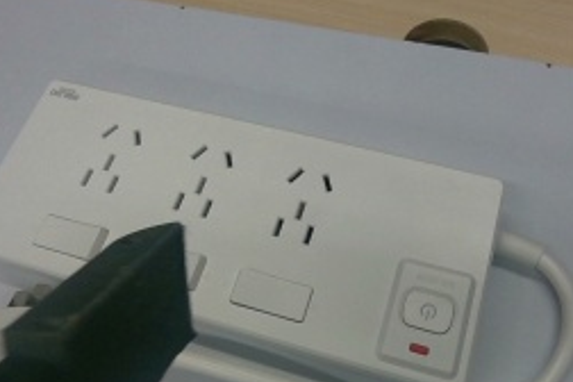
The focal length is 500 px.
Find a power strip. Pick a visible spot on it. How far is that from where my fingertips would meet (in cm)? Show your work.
Where the fingertips would meet: at (394, 251), depth ≈ 11.2 cm
Power strip: at (342, 230), depth ≈ 19.2 cm
Forward = object depth - fingertip depth = 19.2 - 11.2 = 8.0 cm
Right of the fingertips ≈ -1.4 cm
Down from the fingertips ≈ -0.2 cm
Distance = √(forward² + right² + down²) = √(8.0² + (-1.4)² + (-0.2)²) = 8.1 cm
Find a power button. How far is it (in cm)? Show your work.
Position in the image: (428, 308)
Edge pixels: (403, 304), (451, 317)
Size in the image = √((451 - 403)² + (317 - 304)²) = 50 px
Actual size ≈ 1.8 cm
Depth = focal length × actual size / size in the image = 500 × 1.8 / 50 = 18.0 cm
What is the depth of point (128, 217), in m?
0.201
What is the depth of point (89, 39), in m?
0.270
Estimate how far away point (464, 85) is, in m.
0.242
